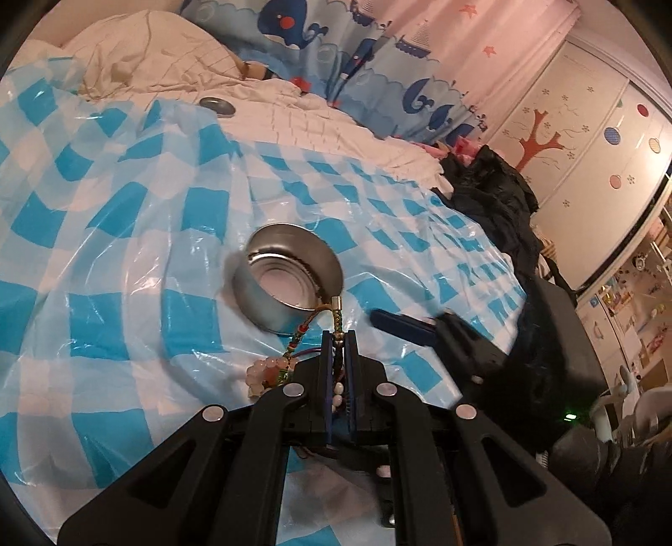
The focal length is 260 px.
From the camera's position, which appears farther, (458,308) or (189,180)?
(458,308)

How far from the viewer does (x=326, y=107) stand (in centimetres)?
86.9

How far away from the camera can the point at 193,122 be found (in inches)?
9.99

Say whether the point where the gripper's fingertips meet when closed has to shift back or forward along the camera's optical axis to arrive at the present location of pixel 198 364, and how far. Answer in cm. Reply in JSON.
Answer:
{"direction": "forward", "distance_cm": 3.3}

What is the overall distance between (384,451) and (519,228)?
1073 mm

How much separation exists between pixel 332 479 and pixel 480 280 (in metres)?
0.569

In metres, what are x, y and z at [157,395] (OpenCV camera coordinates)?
(-0.122, 0.084, 0.133)

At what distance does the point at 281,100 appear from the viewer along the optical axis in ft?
2.278

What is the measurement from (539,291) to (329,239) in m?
0.270

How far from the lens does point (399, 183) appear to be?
0.633 metres

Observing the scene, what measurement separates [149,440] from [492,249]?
968 mm

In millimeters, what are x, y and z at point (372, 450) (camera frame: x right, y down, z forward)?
(20, 89, 108)

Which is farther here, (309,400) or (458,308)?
(458,308)

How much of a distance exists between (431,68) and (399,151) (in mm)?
431

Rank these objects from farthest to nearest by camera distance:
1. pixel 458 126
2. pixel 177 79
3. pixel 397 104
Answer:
pixel 458 126 > pixel 397 104 > pixel 177 79

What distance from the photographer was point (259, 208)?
1.046 feet

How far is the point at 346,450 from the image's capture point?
0.359ft

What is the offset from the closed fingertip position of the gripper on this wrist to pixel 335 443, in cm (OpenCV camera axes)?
(0.1, 5.3, -1.8)

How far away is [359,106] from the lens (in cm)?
93.6

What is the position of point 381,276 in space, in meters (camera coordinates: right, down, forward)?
(0.063, 0.004, 0.334)

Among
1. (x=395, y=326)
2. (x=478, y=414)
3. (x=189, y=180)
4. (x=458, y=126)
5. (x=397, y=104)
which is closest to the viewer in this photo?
(x=478, y=414)

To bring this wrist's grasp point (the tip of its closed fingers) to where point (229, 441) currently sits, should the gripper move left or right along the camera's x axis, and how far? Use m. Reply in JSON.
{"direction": "left", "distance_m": 0.030}

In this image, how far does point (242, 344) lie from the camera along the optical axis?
204 mm

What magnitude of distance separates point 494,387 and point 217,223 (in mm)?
263

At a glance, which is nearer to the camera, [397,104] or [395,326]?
[395,326]

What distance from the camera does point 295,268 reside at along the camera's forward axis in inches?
11.10

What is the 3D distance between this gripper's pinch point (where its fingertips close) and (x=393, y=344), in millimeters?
173
